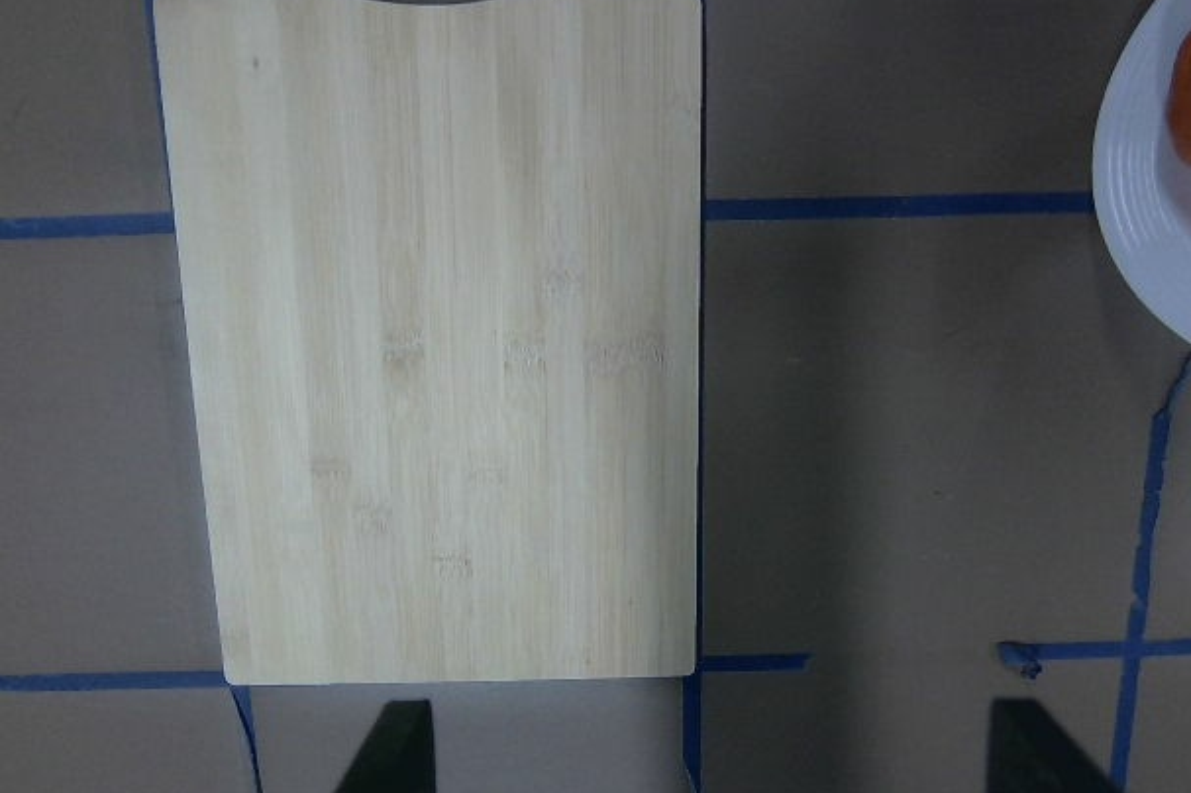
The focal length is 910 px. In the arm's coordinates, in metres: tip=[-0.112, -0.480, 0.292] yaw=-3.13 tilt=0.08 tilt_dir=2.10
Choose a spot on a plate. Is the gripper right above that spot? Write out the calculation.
Plate: pixel (1180, 224)
Where the gripper would land: (640, 409)
Offset right in the image: about 0.260 m
Offset up in the image: about 0.084 m
Image right, in the arm's axes = (cos(yaw), sin(yaw)) = (cos(-3.13), sin(-3.13)) = (-1.000, -0.012)
Image up, in the arm's axes = (-sin(yaw), cos(yaw)) = (0.012, -1.000)
Move = offset right * image right + offset up * image up = 0.260 * (-1.000, -0.012) + 0.084 * (0.012, -1.000) = (-0.259, -0.087) m
New position = tip + move = (-0.112, -0.480) + (-0.259, -0.087) = (-0.371, -0.567) m
Length of the move = sqrt((-0.259)^2 + (-0.087)^2) = 0.273 m
Lined up (within 0.02 m)? 0.273 >= 0.02, so no
